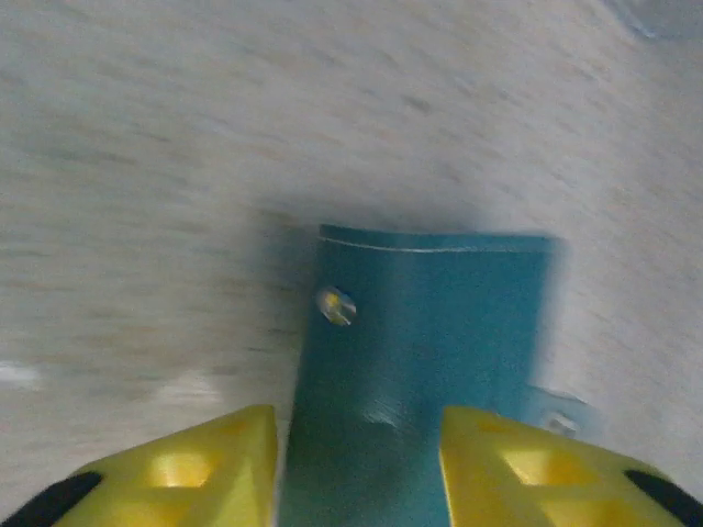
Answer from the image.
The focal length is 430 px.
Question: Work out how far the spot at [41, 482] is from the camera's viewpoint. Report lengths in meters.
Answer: 0.102m.

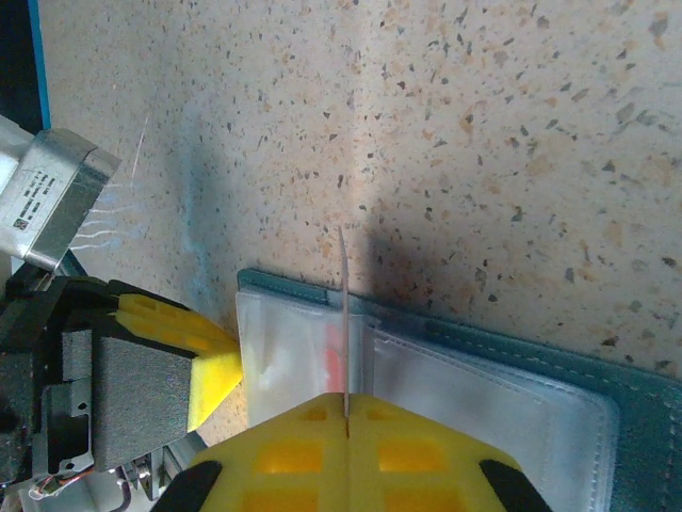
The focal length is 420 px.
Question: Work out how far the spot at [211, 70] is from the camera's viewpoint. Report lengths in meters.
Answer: 0.183m.

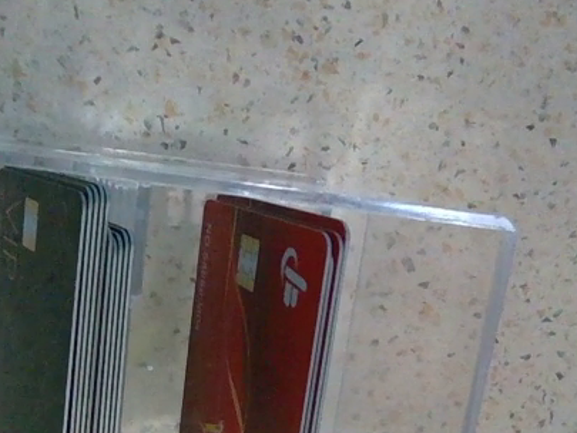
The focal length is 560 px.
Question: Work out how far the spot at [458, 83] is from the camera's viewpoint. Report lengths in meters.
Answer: 0.164m.

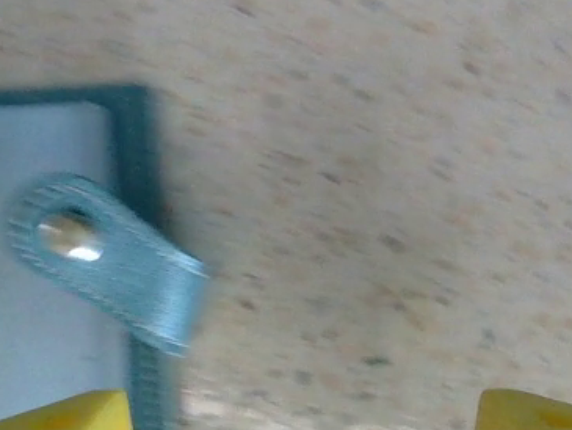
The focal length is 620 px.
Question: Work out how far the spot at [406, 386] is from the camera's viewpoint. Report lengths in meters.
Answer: 0.149m.

